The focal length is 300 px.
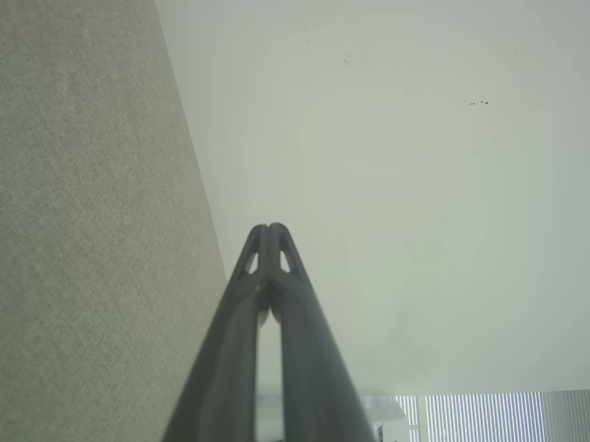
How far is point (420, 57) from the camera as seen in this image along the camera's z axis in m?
0.543

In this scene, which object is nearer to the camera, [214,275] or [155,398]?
[155,398]

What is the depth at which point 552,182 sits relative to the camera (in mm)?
680

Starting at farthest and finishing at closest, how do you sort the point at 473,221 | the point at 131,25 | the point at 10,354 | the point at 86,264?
the point at 473,221 → the point at 131,25 → the point at 86,264 → the point at 10,354

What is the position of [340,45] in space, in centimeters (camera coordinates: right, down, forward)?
(8.1, -31.3, 52.8)

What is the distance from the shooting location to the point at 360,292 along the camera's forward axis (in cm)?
89.4

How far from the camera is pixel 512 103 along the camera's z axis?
23.24 inches

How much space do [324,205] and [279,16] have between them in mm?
396

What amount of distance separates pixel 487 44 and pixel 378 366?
0.953m

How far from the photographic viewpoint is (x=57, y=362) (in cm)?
16.8

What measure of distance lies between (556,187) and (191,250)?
0.798 metres

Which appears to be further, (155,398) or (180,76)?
(180,76)

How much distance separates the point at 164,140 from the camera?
0.309 m

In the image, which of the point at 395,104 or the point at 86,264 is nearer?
the point at 86,264

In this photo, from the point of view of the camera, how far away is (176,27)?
1.652 ft

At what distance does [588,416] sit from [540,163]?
3.303 feet

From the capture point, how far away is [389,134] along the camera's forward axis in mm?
625

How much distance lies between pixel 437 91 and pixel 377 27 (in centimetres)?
17.0

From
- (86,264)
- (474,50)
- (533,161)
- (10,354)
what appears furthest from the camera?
(533,161)

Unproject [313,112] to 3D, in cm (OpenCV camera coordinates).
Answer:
(3.7, -21.6, 59.5)

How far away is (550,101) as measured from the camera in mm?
588

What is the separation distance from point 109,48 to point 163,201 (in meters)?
0.140

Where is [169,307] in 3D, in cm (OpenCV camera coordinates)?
(-12.6, 8.7, 30.0)
